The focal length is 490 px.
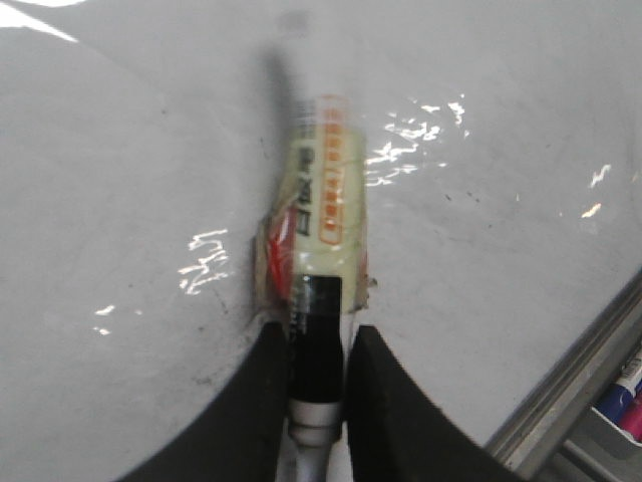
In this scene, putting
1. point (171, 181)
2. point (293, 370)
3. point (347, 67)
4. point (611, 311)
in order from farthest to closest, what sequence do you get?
point (611, 311)
point (347, 67)
point (171, 181)
point (293, 370)

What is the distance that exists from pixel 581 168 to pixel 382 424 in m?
0.170

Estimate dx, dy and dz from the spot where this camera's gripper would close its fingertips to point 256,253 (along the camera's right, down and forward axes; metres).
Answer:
(-0.017, -0.025, 0.012)

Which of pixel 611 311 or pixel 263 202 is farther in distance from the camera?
pixel 611 311

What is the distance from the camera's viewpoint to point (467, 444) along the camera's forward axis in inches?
2.83

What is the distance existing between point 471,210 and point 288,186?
0.272 ft

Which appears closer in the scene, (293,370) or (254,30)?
(293,370)

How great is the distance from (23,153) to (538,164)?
170mm

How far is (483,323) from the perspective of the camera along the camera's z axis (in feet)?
0.553

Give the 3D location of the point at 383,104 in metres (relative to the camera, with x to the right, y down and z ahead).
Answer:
(0.020, -0.037, 0.159)

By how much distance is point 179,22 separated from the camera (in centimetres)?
12.9

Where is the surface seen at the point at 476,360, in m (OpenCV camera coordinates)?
(0.052, 0.047, 0.166)

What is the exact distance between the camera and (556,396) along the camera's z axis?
0.582ft

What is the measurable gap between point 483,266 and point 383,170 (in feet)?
0.166

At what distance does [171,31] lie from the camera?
128mm

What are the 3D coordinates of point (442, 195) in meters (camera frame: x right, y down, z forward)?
(0.041, -0.009, 0.166)

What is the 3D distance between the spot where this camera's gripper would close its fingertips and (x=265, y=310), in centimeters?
2.1

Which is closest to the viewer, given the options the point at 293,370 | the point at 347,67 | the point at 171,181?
the point at 293,370

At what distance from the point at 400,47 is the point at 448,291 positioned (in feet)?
0.270

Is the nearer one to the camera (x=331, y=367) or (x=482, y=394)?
(x=331, y=367)

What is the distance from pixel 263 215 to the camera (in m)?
0.134

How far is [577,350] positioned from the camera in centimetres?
18.9

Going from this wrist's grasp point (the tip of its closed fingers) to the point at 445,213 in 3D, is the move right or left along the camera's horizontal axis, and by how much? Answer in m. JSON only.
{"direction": "right", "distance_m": 0.042}

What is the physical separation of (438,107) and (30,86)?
4.76 inches

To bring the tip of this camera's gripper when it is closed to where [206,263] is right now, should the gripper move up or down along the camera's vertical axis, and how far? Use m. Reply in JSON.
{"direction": "up", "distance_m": 0.022}

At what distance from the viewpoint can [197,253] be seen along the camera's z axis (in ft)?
0.408

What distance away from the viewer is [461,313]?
16.5cm
